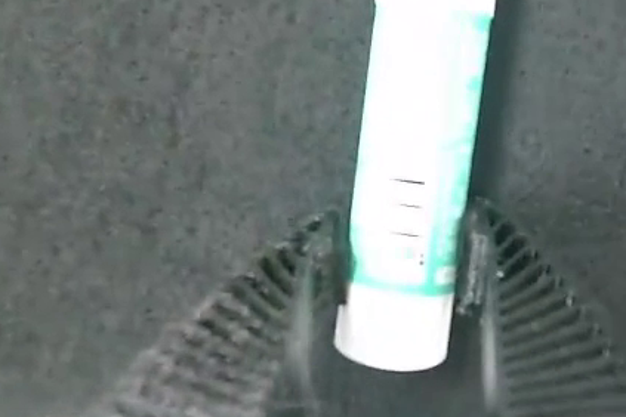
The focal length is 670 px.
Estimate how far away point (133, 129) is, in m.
0.166
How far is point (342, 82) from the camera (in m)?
0.161
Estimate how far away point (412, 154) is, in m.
0.122
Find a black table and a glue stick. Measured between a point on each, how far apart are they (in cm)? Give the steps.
Black table: pixel (119, 19), depth ≈ 16.6 cm
Glue stick: pixel (426, 80), depth ≈ 13.4 cm
Offset across the image ≈ 7.7 cm
Depth offset = 16.6 - 13.4 = 3.2 cm
Distance = √(offset across the image² + depth offset²) = √(7.7² + 3.2²) = 8.3 cm
